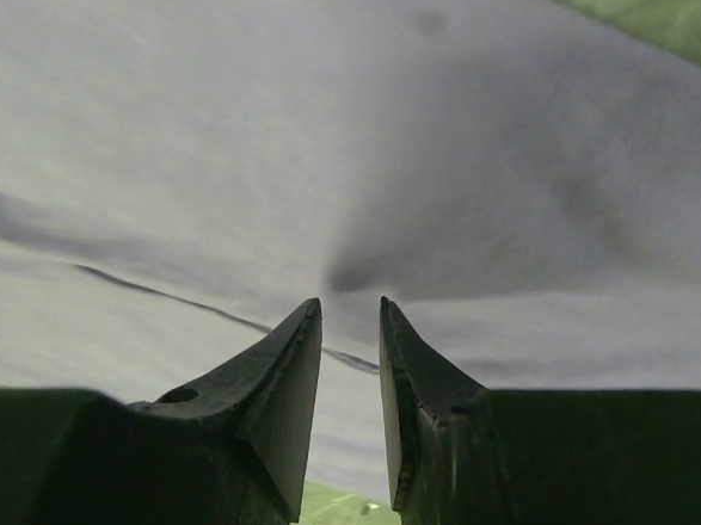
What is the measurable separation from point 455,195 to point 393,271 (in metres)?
0.035

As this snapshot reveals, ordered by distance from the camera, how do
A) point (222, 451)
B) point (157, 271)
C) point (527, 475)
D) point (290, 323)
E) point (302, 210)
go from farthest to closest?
point (157, 271) → point (302, 210) → point (290, 323) → point (222, 451) → point (527, 475)

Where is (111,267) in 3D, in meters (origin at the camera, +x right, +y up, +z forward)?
(-0.087, -0.002, 0.173)

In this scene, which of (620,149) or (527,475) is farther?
(620,149)

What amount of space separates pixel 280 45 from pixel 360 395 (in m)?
0.142

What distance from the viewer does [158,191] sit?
0.147 metres

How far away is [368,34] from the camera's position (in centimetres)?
10.7

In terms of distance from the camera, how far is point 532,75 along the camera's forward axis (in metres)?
0.107

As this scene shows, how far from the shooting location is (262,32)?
4.37 inches

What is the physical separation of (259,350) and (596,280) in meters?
0.104

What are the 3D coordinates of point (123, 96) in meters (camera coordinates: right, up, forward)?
(-0.061, 0.045, 0.127)

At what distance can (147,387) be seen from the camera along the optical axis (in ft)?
0.734

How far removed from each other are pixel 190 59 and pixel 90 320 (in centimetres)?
12.8

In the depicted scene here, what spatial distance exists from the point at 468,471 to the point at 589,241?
11.4cm

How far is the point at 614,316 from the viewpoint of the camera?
0.492ft

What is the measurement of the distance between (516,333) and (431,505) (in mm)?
114

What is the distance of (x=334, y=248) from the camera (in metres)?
0.151

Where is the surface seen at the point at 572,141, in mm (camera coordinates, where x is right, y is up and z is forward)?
(56, 31, 115)

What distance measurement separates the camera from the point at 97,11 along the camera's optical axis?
114mm

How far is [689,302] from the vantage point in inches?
5.57

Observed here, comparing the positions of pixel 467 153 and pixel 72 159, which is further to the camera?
pixel 72 159

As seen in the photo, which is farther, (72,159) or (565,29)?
(72,159)

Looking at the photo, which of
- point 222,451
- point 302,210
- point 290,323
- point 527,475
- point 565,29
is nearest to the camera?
point 527,475
